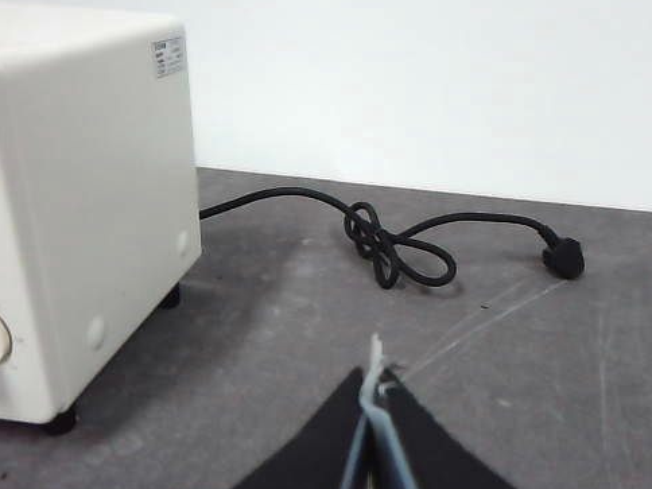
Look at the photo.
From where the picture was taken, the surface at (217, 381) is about 15.4 inches away.
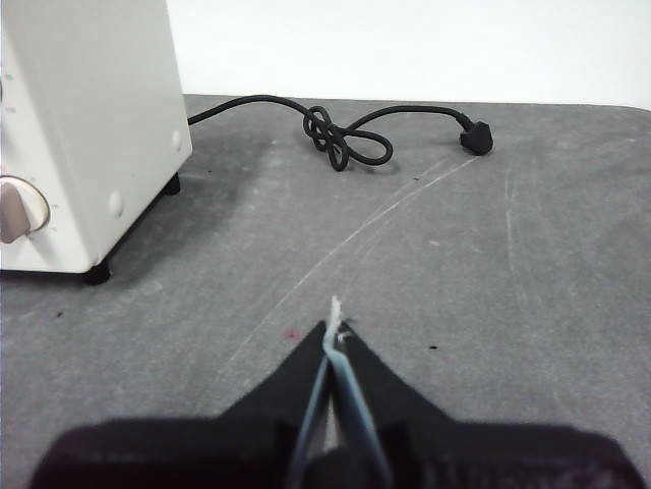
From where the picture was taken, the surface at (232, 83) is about 28.8 inches away.
